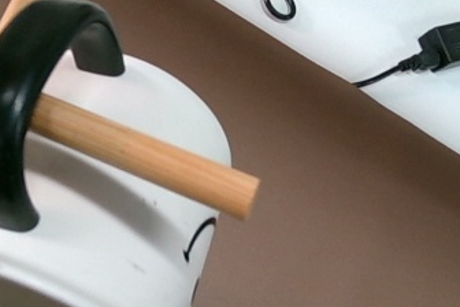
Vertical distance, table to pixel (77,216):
29.5 cm.
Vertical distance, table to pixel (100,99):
28.4 cm.
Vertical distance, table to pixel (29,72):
32.0 cm.
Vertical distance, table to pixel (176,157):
32.7 cm.
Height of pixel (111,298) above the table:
29.7 cm.
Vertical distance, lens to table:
43.1 cm.
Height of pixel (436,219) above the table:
0.0 cm.
